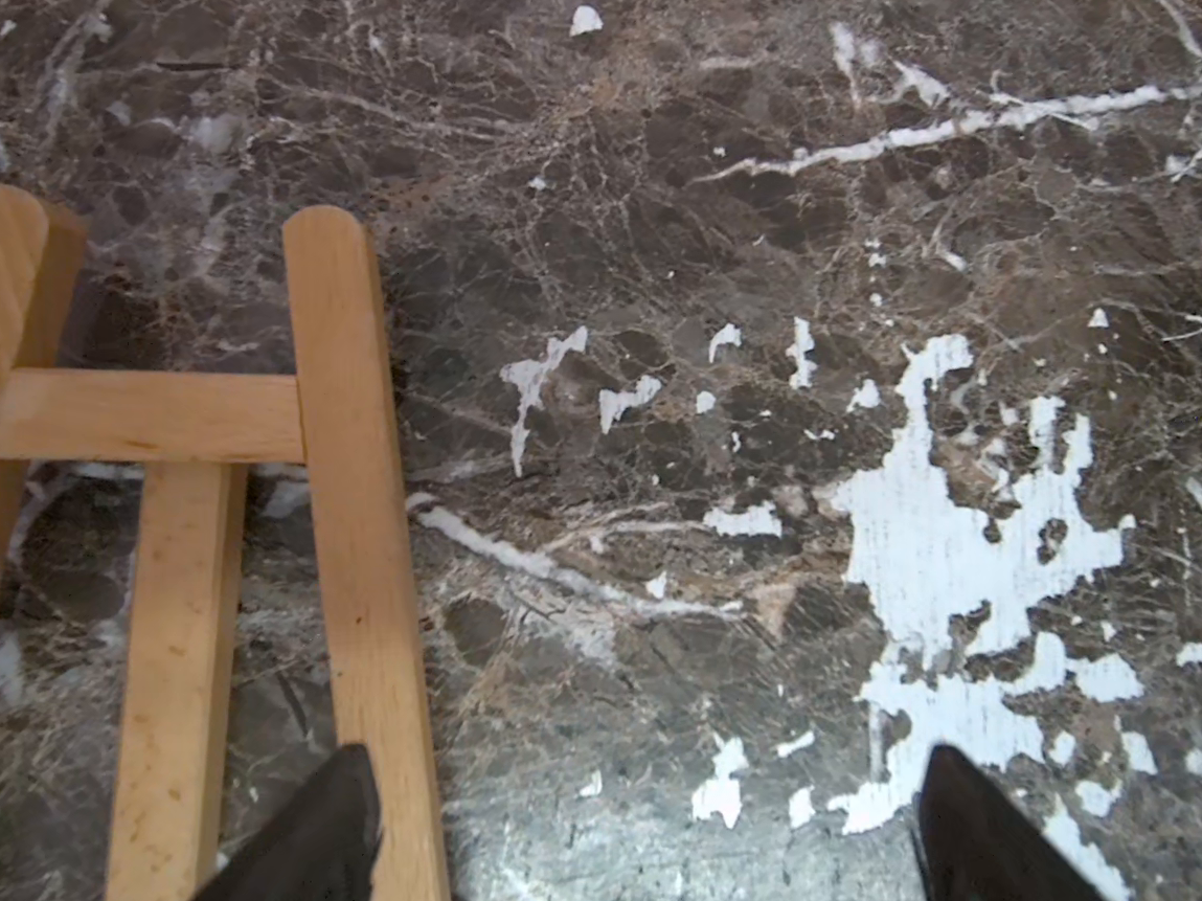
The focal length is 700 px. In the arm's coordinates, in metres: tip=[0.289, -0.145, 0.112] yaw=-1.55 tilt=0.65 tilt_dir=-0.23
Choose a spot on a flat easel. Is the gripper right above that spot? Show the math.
Flat easel: at (154, 413)
Spot straight below the gripper: (579, 634)
Gap right in the image: about -0.097 m
Gap up in the image: about 0.053 m
Image right, in the arm's axes = (cos(yaw), sin(yaw)) = (cos(-1.55), sin(-1.55)) = (0.021, -1.000)
Image up, in the arm's axes = (-sin(yaw), cos(yaw)) = (1.000, 0.021)
Move = gap right * image right + gap up * image up = -0.097 * (0.021, -1.000) + 0.053 * (1.000, 0.021) = (0.051, 0.098) m
New position = tip + move = (0.289, -0.145) + (0.051, 0.098) = (0.340, -0.047) m
Length of the move = sqrt(0.051^2 + 0.098^2) = 0.110 m
Lined up (within 0.02 m)? 0.110 >= 0.02, so no
